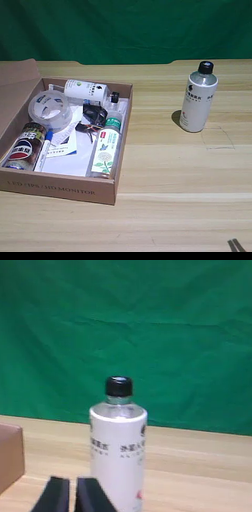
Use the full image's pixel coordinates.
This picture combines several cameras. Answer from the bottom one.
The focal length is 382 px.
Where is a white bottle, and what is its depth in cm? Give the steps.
Location: (117, 459)
Edge pixels: (91, 450), (143, 454)
Span in the image = √((143 - 91)² + (454 - 450)²) = 52 px
Physical span ≈ 6.0 cm
Distance = focal length × physical span / span in the image = 382 × 6.0 / 52 = 44.1 cm
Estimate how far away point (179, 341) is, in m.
0.920
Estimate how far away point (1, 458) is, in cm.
53.5
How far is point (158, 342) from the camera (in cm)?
93.6
